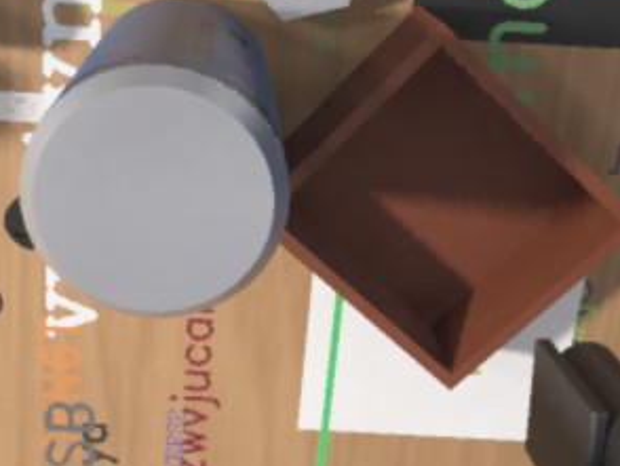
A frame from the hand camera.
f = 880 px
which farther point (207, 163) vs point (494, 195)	Point (494, 195).
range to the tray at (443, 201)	343 mm.
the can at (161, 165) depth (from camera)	204 mm.
